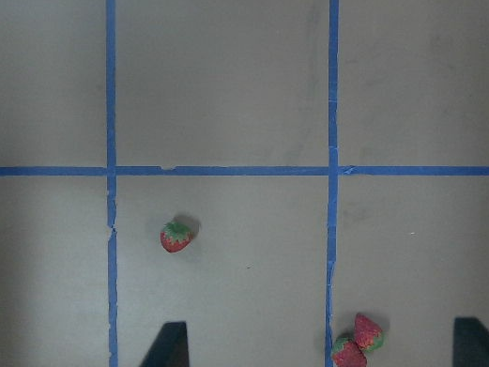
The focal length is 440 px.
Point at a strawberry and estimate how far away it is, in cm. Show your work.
Location: (346, 355)
Edges: (335, 362), (357, 348)
Size in the image = √((357 - 335)² + (362 - 348)²) = 26 px
Physical size ≈ 2.8 cm
Distance from the camera = focal length × physical size / size in the image = 440 × 2.8 / 26 = 47.4 cm
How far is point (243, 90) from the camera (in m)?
0.477
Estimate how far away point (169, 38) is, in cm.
47.4
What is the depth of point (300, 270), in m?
0.487
